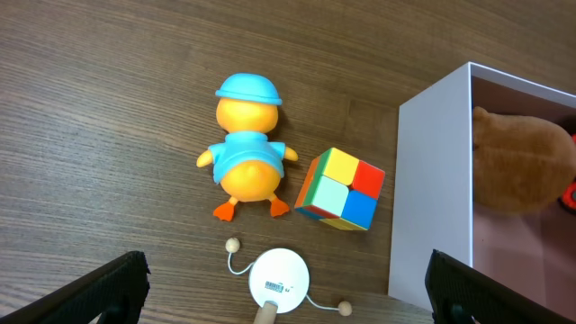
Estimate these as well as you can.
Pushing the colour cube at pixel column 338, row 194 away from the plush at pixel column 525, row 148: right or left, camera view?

Left.

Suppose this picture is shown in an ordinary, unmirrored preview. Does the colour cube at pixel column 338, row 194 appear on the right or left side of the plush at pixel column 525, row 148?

Left.

